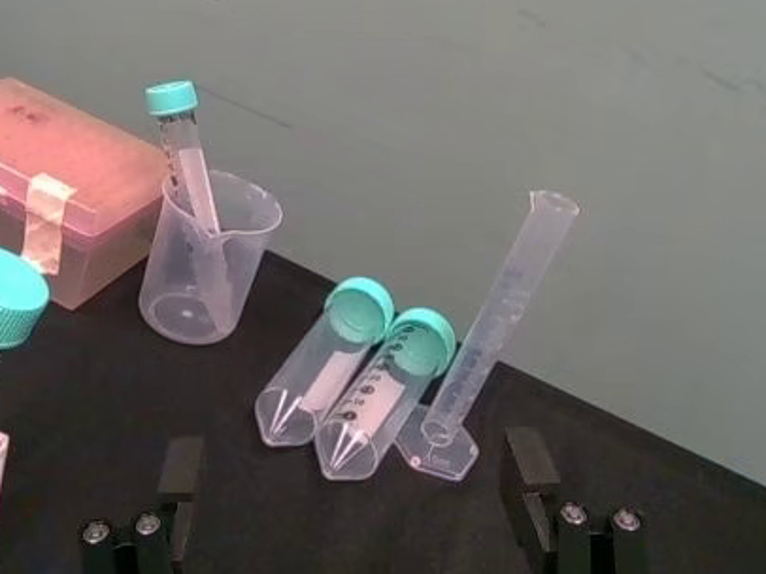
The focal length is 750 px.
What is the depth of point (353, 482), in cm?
30.7
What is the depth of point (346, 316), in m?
0.39
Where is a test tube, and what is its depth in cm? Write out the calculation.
Location: (317, 369)
Endpoints: (296, 345), (347, 381)
Apparent size = √((347 - 296)² + (381 - 345)²) = 62 px
True size ≈ 3.0 cm
Depth = focal length × true size / apparent size = 750 × 3.0 / 62 = 36.3 cm
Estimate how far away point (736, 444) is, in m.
0.64
